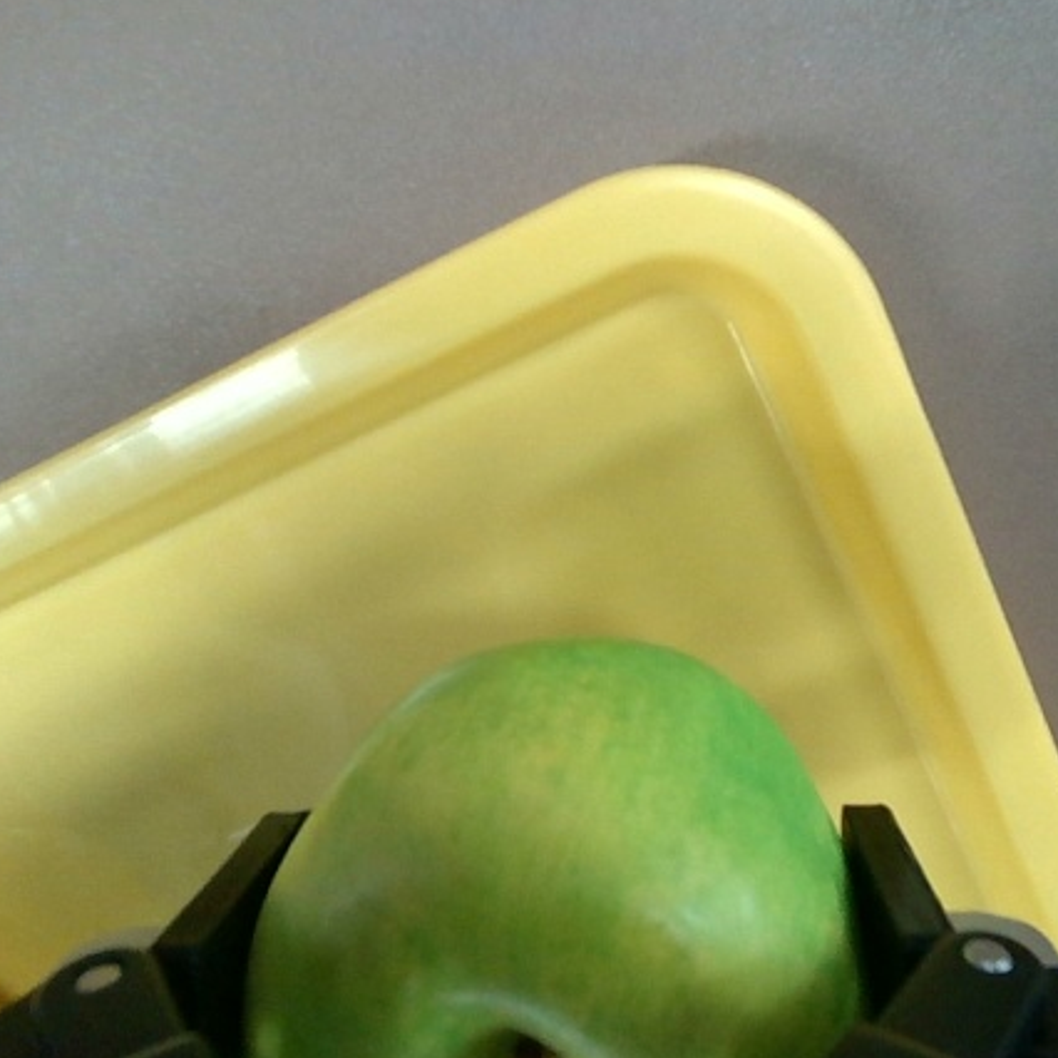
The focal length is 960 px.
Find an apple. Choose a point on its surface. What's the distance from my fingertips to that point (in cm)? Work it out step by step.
Where the fingertips would meet: pixel (578, 830), depth ≈ 16.4 cm
Apple: pixel (572, 863), depth ≈ 10.9 cm
Ahead = object depth − fingertip depth = 10.9 − 16.4 = -5.5 cm
Right of the fingertips ≈ 0.3 cm
Down from the fingertips ≈ -1.6 cm
Straight-line distance = √(ahead² + right² + down²) = √((-5.5)² + 0.3² + (-1.6)²) = 5.7 cm
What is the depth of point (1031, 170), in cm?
17.8
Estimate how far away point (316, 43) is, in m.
0.17
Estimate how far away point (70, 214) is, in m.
0.19
